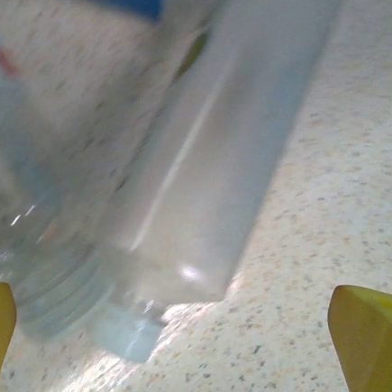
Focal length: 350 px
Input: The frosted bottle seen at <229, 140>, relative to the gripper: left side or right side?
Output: The answer is right.
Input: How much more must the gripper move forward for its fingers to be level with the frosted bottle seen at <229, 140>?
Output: Around 0.070 m to go.
